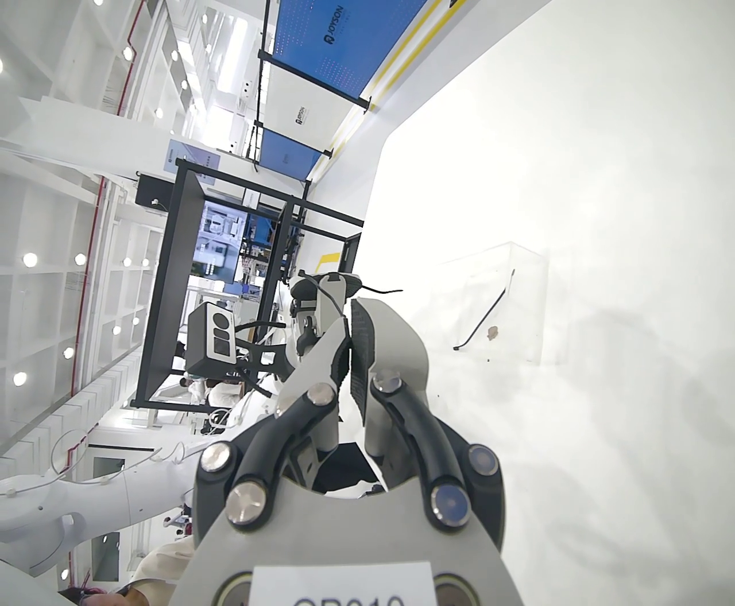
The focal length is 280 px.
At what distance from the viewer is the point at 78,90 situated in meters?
2.45

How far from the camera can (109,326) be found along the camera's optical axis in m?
3.61

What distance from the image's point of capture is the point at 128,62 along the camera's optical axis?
286.1 cm

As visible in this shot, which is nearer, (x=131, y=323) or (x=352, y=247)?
(x=352, y=247)

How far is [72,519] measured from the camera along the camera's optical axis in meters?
0.34

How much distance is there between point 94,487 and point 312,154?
138.70 inches

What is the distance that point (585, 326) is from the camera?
19.0 cm

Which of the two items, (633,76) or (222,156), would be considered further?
(222,156)

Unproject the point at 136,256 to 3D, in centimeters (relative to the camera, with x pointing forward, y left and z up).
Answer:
(367.6, 299.8, 44.9)

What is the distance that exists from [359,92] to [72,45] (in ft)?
8.86

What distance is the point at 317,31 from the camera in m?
1.88

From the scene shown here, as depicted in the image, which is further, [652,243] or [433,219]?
[433,219]

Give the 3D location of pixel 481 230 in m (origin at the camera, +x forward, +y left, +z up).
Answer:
(0.304, -0.136, 0.065)

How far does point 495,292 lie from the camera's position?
27.0 cm

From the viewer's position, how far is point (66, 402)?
2930mm

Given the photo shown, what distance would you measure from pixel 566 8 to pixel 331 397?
421 millimetres

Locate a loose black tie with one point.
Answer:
(480, 323)

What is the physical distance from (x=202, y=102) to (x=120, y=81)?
95.6cm

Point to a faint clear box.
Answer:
(531, 298)
